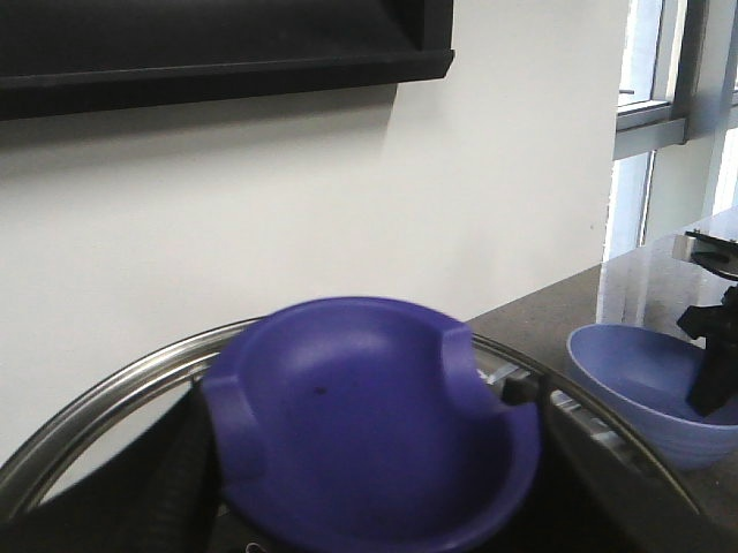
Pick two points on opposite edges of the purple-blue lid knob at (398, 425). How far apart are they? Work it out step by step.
Physical size ≈ 5.5 cm
Opposite edges: (212, 425), (539, 425)
Size in the image = 539 − 212 = 327 px
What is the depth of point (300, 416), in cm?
10.6
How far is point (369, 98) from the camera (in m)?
0.518
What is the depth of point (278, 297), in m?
0.517
